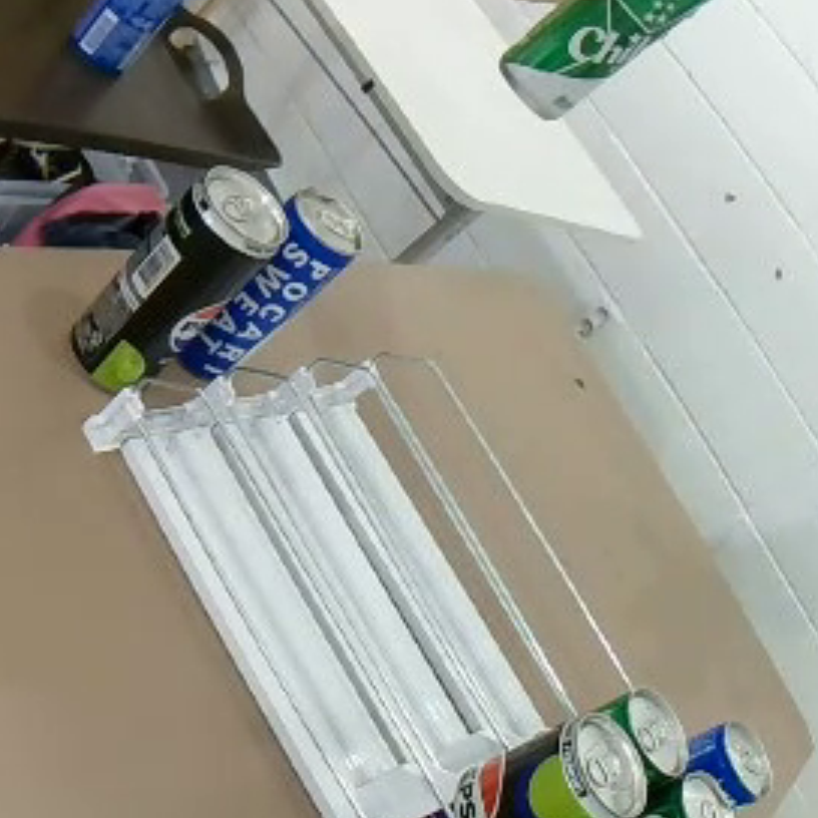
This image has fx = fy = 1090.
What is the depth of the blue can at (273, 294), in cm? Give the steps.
Physical size ≈ 12.8 cm
Endpoints: (214, 378), (340, 202)
Apparent size = √((340 − 214)² + (378 − 202)²) = 216 px
Depth = focal length × physical size / apparent size = 1090 × 12.8 / 216 = 64.6 cm
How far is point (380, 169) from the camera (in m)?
2.337
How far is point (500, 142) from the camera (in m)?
1.397
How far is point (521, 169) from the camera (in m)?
1.397
